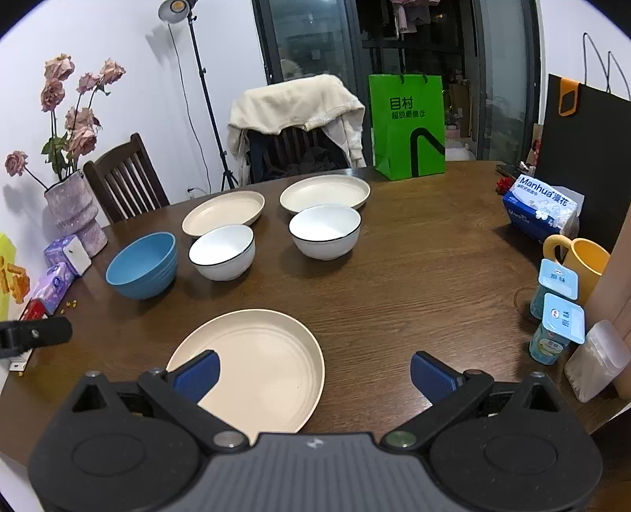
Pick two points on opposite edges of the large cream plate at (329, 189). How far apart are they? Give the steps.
Real span ~ 20.4 cm
Opposite edges: (280, 196), (370, 189)
Span in pixels = sqrt((370 - 280)**2 + (196 - 189)**2) = 90 px
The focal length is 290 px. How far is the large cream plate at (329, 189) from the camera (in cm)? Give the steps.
Depth = focal length * real span / span in pixels = 290 * 20.4 / 90 = 65.7 cm
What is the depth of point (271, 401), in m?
0.312
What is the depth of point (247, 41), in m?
1.391
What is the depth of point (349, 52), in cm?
157.7
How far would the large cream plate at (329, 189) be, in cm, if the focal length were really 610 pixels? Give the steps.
Depth = focal length * real span / span in pixels = 610 * 20.4 / 90 = 138.3 cm
